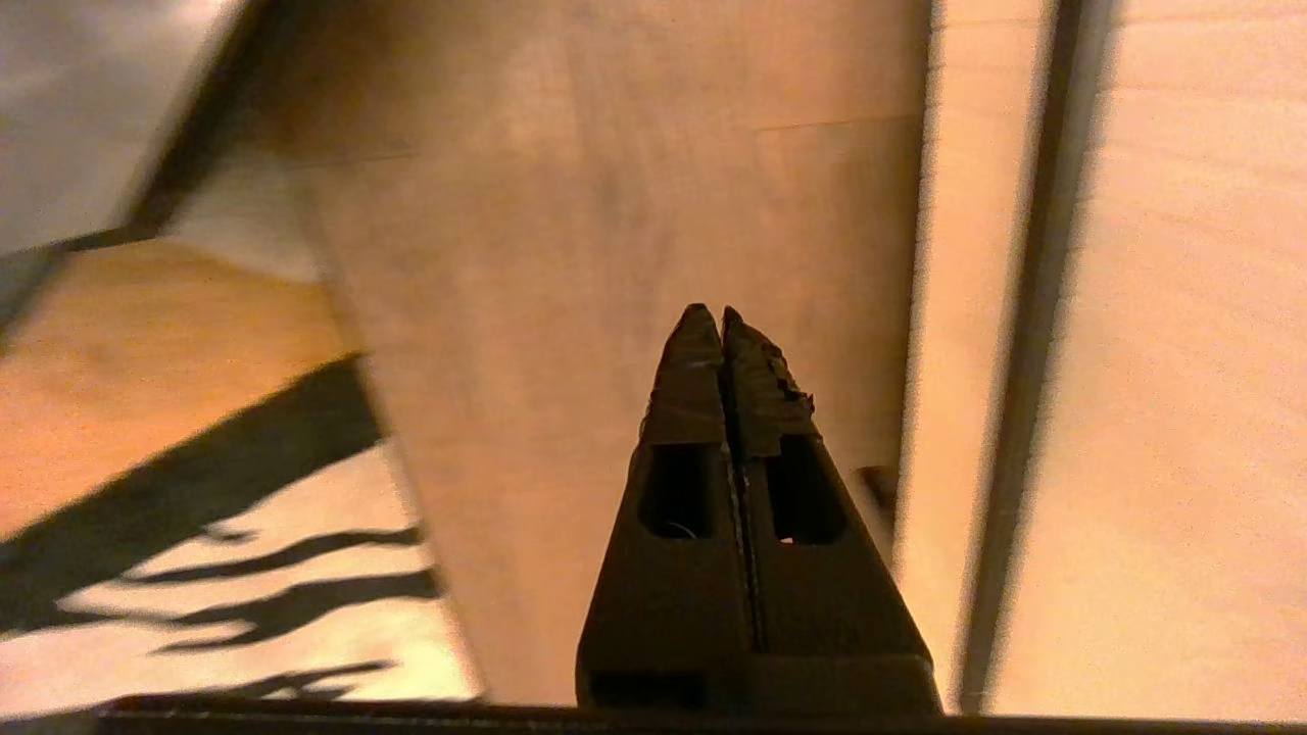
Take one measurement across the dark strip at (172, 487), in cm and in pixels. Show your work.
Actual size ≈ 8.2 cm
Opposite edges: (156, 457), (198, 534)
Apparent size = sqrt((198 - 156)^2 + (534 - 457)^2) = 88 px
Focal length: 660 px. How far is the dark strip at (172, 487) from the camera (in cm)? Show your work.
Distance from the camera = focal length * actual size / apparent size = 660 * 8.2 / 88 = 61.5 cm
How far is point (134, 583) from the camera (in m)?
0.616
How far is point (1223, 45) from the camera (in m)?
0.199
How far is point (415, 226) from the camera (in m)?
0.511
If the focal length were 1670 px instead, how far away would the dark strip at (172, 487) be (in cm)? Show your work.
Distance from the camera = focal length * actual size / apparent size = 1670 * 8.2 / 88 = 155.6 cm
